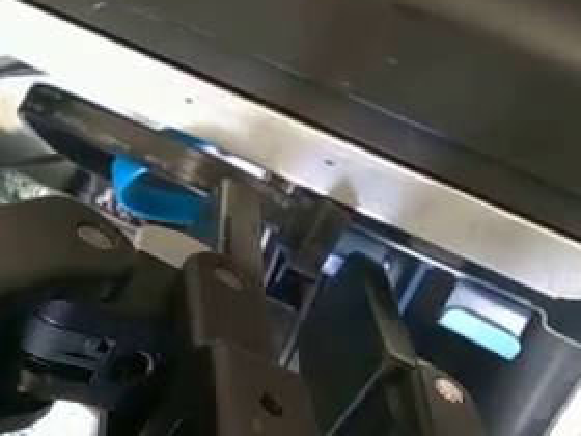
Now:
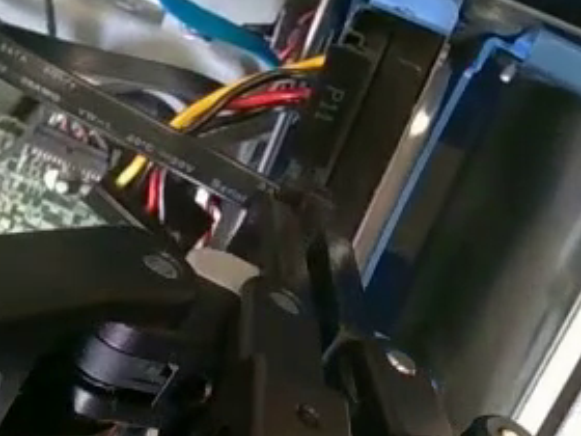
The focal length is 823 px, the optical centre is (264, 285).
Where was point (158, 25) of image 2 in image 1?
hidden
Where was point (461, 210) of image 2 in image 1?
hidden
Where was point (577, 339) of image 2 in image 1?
out of view
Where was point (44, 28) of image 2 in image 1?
hidden
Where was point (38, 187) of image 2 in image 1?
hidden
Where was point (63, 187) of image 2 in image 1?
hidden
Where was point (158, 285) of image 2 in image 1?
on the gripper
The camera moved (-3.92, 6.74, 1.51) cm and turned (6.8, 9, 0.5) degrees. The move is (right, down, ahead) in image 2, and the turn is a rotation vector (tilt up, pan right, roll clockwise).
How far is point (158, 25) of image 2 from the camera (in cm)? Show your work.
Same point in image 1: hidden, so can't triangulate
Estimated depth: about 30.3 cm
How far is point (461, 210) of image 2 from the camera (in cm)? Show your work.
Same point in image 1: hidden, so can't triangulate
Estimated depth: about 30.3 cm
